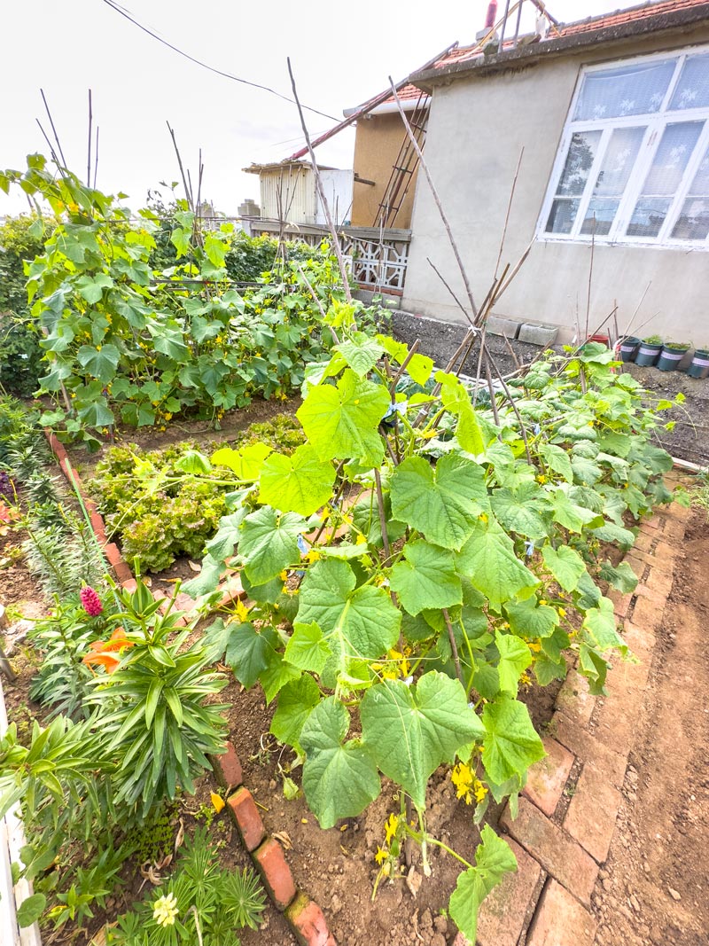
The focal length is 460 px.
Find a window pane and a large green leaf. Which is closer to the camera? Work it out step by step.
Window pane: at (624, 90), depth ~ 287.3 cm
Large green leaf: at (416, 728), depth ~ 65.2 cm
Comparison: 65.2 < 287.3
Answer: large green leaf
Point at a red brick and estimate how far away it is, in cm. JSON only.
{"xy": [553, 849], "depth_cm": 93.9}
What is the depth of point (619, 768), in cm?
107.6
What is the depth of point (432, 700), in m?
0.672
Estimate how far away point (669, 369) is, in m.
2.940
